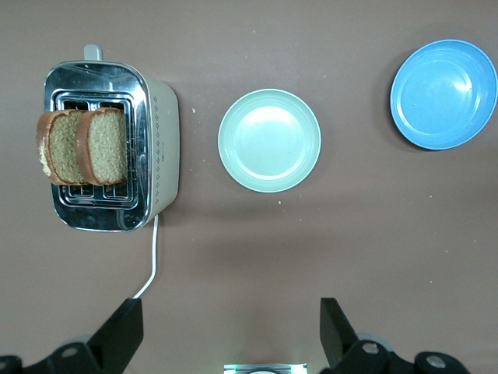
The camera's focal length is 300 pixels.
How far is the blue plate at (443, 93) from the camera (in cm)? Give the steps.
Real size ≈ 19.9 cm
Edges: (443, 40), (443, 149)
Apparent size = 149 - 40 = 109 px
Depth = focal length * real size / apparent size = 300 * 19.9 / 109 = 54.8 cm
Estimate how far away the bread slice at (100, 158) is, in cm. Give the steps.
Real size ≈ 10.3 cm
Edges: (99, 108), (102, 185)
Apparent size = sqrt((102 - 99)^2 + (185 - 108)^2) = 77 px
Depth = focal length * real size / apparent size = 300 * 10.3 / 77 = 40.1 cm
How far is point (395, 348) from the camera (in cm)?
69.1
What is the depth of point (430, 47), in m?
0.55
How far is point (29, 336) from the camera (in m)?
0.70
